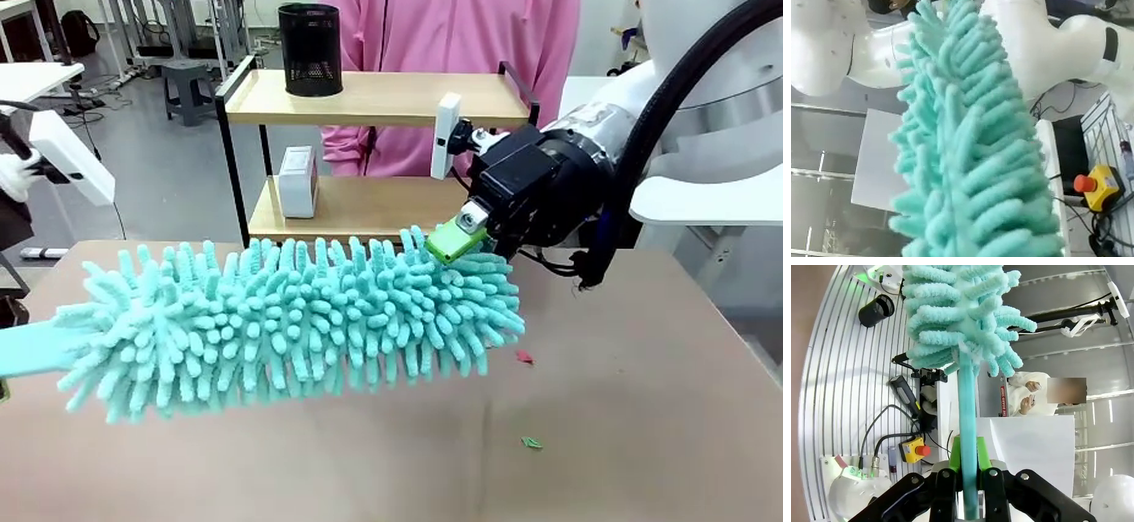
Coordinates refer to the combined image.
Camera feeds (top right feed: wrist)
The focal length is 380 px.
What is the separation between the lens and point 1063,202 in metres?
0.81

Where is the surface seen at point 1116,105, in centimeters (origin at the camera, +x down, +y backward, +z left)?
(-4.1, -55.5, -24.1)

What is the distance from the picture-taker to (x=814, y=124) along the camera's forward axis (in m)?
2.92

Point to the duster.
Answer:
[983, 235]

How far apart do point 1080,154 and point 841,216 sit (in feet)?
7.06

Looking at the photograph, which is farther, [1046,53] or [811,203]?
[811,203]

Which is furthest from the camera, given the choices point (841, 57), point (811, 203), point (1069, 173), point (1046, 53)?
point (811, 203)

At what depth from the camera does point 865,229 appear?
2559 millimetres

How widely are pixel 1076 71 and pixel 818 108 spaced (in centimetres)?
282.8

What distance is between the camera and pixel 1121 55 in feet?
1.58

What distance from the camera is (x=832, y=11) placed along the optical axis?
1.759ft

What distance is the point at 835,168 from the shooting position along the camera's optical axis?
2.74 metres

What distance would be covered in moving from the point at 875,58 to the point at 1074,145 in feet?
1.67

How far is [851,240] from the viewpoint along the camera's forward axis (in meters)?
2.49

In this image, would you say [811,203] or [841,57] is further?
[811,203]

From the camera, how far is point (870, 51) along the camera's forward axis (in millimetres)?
574

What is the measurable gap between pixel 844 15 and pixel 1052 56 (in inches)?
12.69

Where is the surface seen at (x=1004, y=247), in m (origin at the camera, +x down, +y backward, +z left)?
(0.043, -0.131, -0.015)
